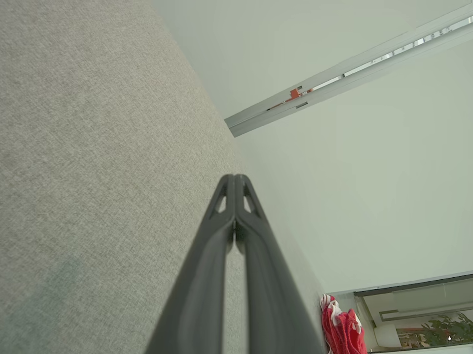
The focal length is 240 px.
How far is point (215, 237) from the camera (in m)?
0.070
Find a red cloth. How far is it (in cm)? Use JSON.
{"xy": [343, 331], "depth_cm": 48.0}
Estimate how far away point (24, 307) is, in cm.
11.9
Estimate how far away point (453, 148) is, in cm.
69.5
